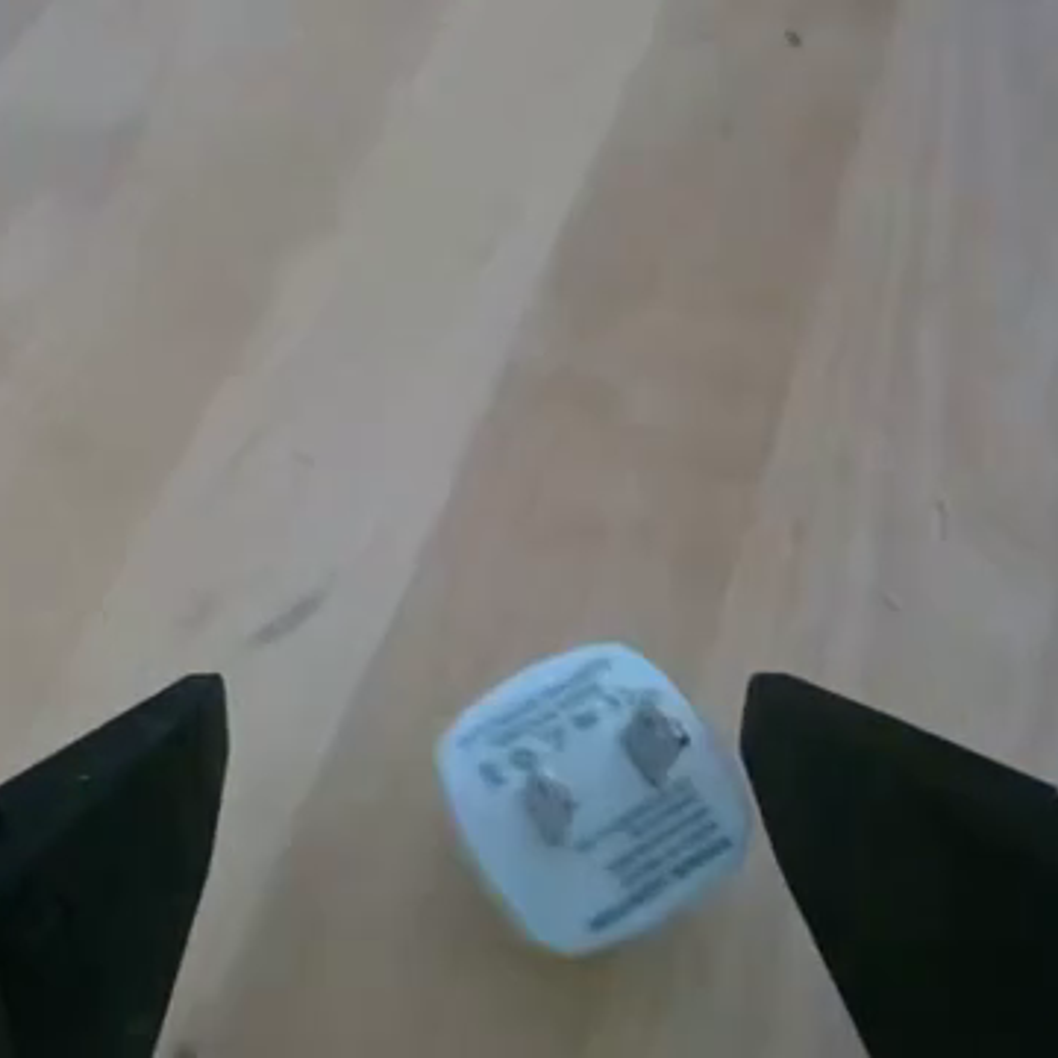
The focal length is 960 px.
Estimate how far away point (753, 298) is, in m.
0.170
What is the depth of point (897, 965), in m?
0.079
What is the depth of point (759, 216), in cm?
18.0
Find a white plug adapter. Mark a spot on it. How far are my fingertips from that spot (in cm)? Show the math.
Where the fingertips would meet: pixel (480, 706), depth ≈ 11.0 cm
White plug adapter: pixel (583, 765), depth ≈ 9.7 cm
Ahead = object depth − fingertip depth = 9.7 − 11.0 = -1.3 cm
Right of the fingertips ≈ 0.9 cm
Down from the fingertips ≈ 0.4 cm
Straight-line distance = √(ahead² + right² + down²) = √((-1.3)² + 0.9² + 0.4²) = 1.6 cm
